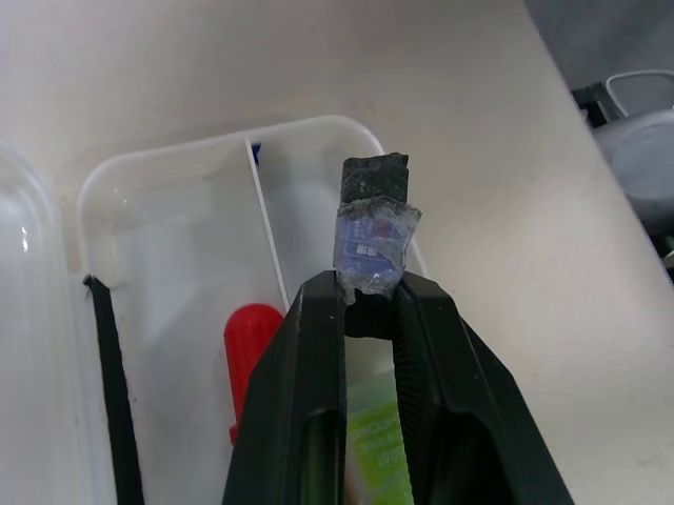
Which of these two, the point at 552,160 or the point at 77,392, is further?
the point at 552,160

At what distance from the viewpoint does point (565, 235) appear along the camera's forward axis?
12.8 centimetres

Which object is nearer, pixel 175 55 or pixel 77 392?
pixel 77 392

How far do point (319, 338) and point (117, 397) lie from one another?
6.7 cm

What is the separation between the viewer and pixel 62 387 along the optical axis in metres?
0.102

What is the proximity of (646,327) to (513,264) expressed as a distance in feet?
0.140

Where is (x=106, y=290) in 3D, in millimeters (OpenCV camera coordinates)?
(-62, 10, 111)

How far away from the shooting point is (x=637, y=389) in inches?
4.54

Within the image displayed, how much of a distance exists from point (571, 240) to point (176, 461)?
128 millimetres

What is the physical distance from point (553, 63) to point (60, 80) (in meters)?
0.165

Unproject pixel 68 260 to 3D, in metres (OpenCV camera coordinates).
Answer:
(-0.076, 0.002, 0.116)

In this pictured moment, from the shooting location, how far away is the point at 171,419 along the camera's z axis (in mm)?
105

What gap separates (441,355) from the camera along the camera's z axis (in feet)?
0.216

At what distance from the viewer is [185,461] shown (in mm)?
103

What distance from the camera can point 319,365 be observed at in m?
0.063

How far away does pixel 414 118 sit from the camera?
0.132 m

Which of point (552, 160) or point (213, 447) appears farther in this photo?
point (552, 160)

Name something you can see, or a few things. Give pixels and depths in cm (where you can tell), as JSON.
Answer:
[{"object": "red marker", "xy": [249, 342], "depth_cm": 10.5}, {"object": "small dark grey stub", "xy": [372, 209], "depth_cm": 9.2}, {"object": "green marker", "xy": [376, 447]}]
